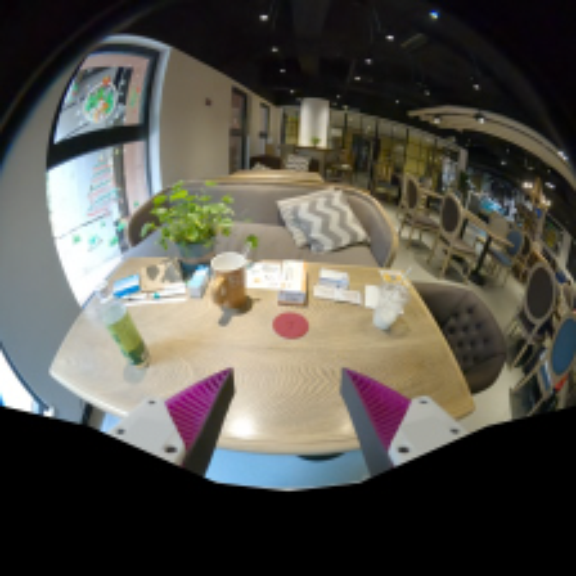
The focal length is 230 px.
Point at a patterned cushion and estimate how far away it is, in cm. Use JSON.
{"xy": [322, 219], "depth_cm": 137.4}
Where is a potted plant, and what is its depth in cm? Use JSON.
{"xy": [191, 222], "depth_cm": 60.1}
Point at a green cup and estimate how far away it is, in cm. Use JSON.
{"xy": [127, 338], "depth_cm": 35.5}
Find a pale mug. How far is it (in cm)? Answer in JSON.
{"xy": [230, 276], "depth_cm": 52.5}
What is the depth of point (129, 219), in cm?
118.4
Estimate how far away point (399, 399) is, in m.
0.097
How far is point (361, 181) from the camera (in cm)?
556.7
